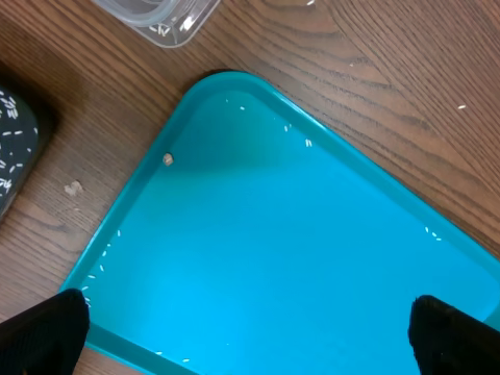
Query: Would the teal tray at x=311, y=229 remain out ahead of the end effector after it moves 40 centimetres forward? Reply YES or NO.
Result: NO
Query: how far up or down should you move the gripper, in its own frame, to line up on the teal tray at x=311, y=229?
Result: 10.5 centimetres down
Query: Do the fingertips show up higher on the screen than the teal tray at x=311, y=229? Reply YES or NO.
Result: NO
